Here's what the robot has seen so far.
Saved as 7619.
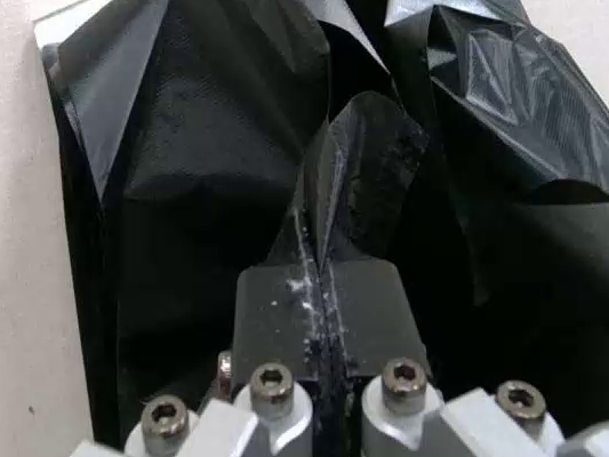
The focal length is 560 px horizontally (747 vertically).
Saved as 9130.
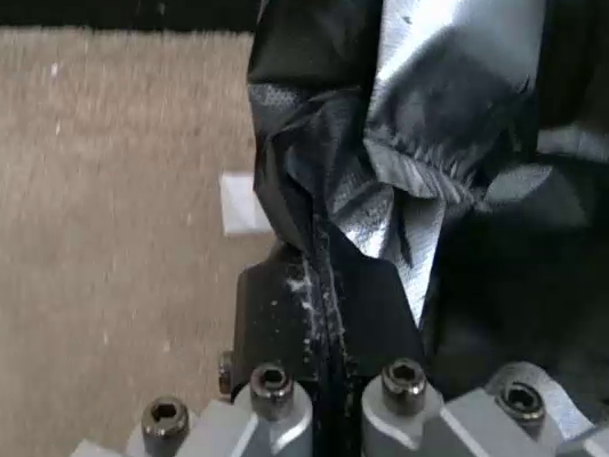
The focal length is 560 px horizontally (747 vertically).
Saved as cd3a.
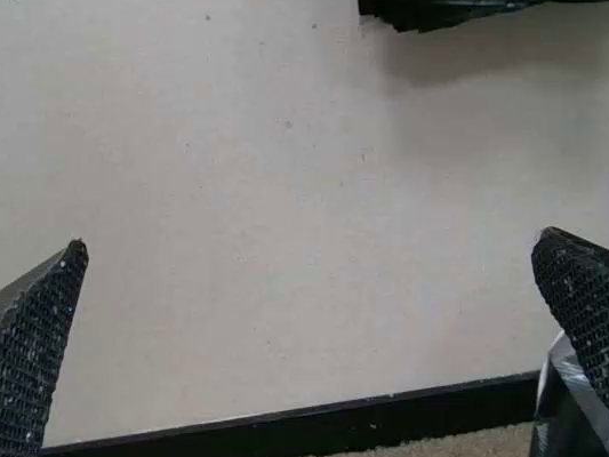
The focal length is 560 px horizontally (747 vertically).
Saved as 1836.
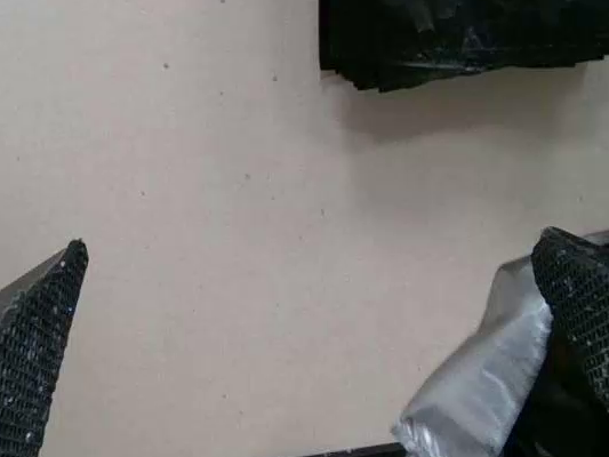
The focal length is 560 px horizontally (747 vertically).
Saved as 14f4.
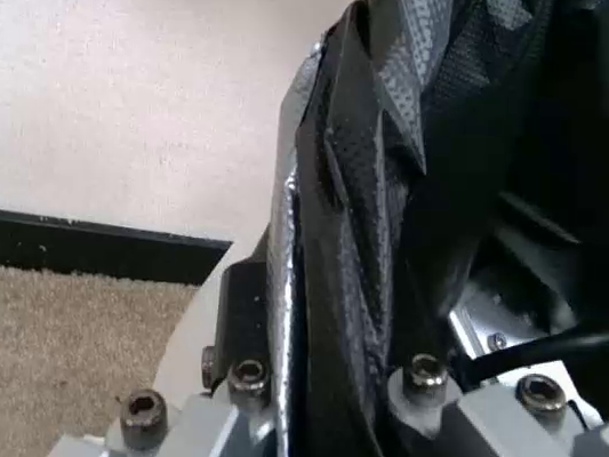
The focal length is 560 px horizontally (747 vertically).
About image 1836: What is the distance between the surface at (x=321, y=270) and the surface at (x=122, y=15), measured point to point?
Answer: 29 centimeters
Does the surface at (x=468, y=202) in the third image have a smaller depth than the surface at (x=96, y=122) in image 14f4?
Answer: Nope
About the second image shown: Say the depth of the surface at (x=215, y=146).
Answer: 54 centimeters
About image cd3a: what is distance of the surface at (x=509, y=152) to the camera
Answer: 62 centimeters
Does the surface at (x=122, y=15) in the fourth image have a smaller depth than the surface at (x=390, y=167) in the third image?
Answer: Yep
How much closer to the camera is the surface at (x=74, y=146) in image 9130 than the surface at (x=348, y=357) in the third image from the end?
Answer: 18 centimeters
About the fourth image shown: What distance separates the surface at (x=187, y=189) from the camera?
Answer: 57 centimeters
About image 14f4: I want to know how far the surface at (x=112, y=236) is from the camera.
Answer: 60 centimeters
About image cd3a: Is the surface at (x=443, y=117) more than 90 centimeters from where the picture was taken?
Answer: Nope
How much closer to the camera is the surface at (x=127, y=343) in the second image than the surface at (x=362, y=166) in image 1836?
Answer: 16 centimeters
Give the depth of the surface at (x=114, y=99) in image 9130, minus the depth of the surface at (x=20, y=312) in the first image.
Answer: 23 centimeters
